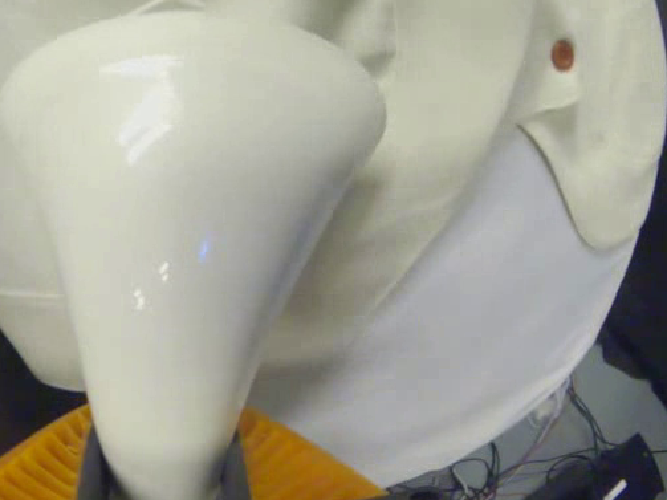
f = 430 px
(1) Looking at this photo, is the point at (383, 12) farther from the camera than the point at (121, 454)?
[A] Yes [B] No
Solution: A
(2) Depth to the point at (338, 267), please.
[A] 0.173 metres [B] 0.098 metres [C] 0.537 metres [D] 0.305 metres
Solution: A
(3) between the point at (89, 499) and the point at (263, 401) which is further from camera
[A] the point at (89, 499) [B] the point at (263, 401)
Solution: B
